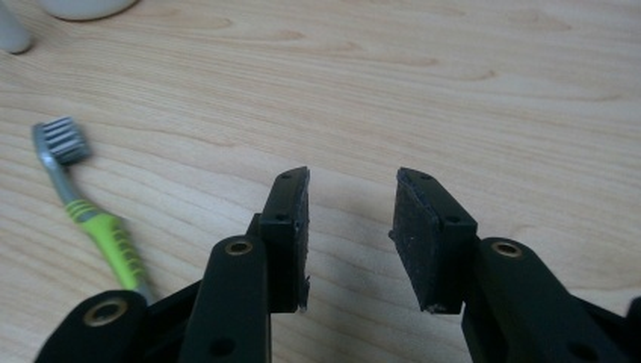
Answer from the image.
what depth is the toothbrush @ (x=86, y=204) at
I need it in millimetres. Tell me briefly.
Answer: The estimated depth of the toothbrush @ (x=86, y=204) from the camera is 133 mm.
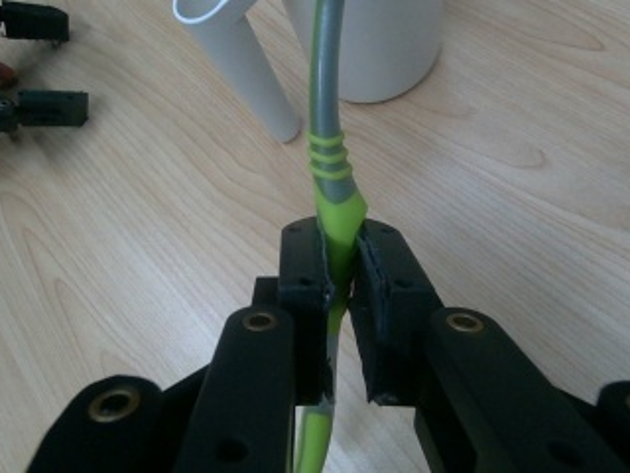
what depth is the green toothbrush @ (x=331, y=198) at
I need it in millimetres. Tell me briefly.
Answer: The estimated depth of the green toothbrush @ (x=331, y=198) from the camera is 93 mm.
